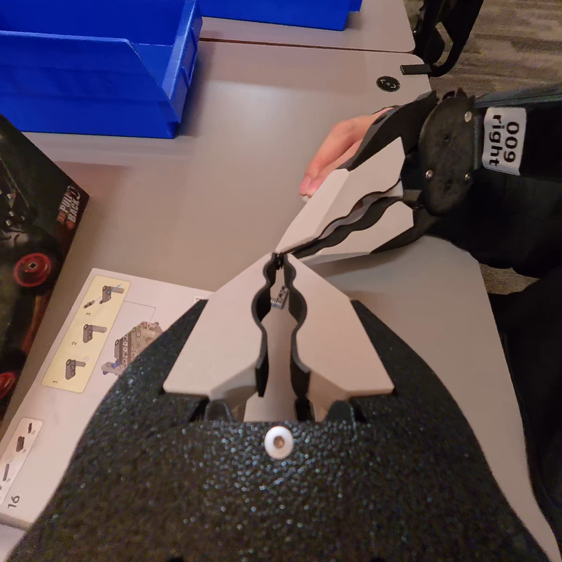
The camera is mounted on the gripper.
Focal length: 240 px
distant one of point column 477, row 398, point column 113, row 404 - Point column 477, row 398
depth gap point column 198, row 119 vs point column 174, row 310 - 3 inches
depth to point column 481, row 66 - 63 inches
